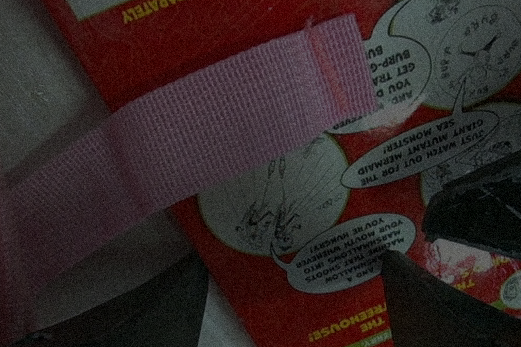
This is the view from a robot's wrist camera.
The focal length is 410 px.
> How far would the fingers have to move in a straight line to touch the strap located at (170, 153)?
approx. 0.063 m
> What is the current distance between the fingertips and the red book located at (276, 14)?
approx. 0.082 m
